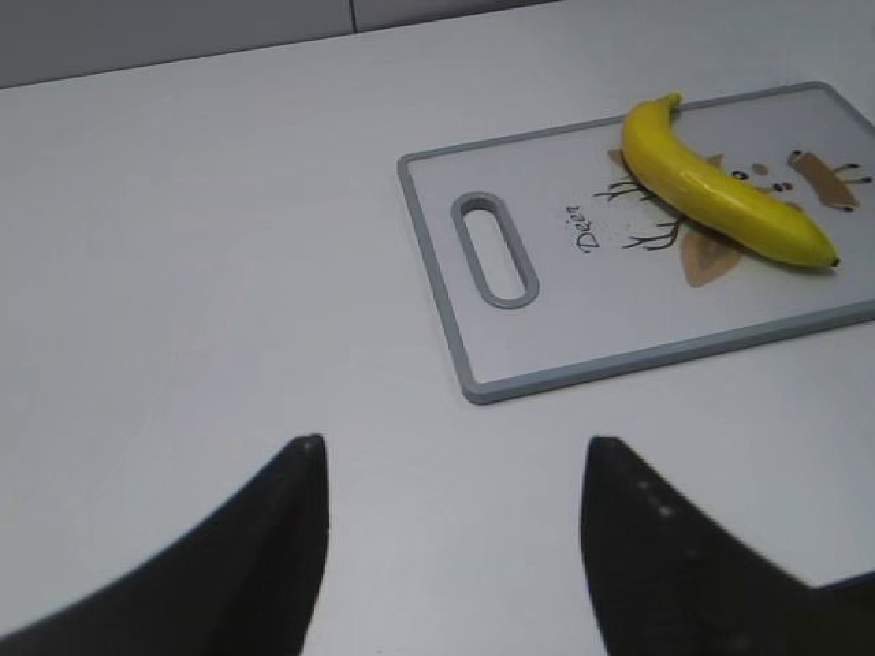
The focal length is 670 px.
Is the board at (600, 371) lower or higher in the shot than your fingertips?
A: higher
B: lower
A: higher
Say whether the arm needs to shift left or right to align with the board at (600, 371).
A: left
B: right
B: right
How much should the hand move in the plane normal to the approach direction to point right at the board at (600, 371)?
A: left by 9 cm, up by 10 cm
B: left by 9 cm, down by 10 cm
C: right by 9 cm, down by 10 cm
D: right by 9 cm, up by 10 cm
C: right by 9 cm, down by 10 cm
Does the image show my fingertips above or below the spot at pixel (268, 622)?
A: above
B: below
A: above
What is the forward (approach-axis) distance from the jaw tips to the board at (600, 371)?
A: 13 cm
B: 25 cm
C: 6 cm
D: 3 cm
B: 25 cm
